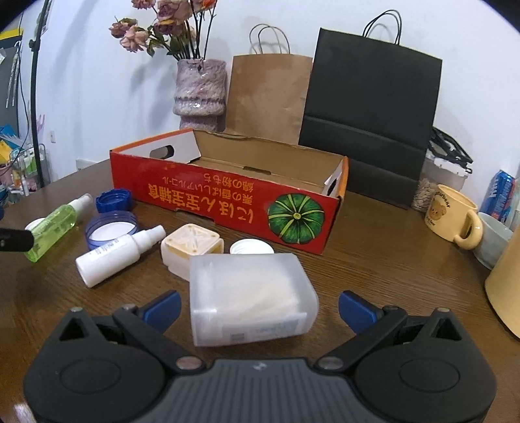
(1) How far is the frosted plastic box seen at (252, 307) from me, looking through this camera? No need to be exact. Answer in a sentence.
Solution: The frosted plastic box seen at (252, 307) has a depth from the camera of 6 in.
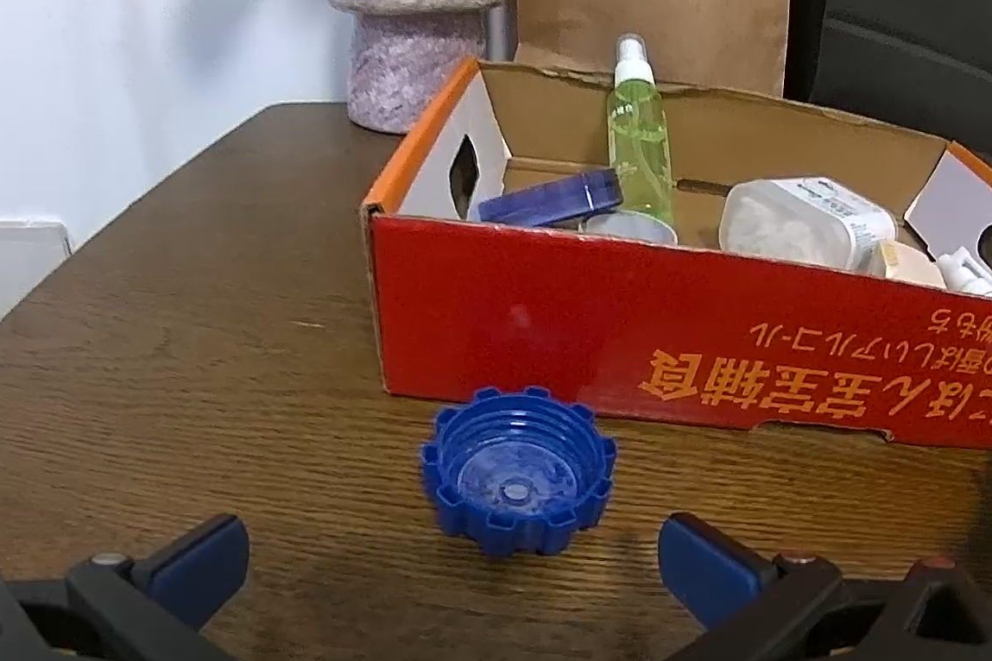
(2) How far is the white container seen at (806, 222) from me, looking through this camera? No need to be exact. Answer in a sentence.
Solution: The white container seen at (806, 222) has a depth from the camera of 10 in.
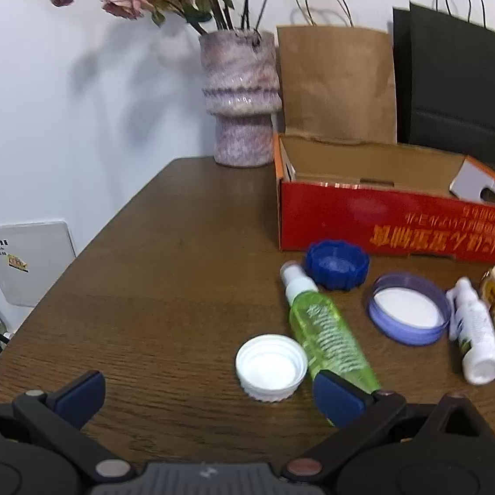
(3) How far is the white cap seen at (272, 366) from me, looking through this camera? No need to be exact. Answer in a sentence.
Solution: The white cap seen at (272, 366) has a depth from the camera of 7 in.
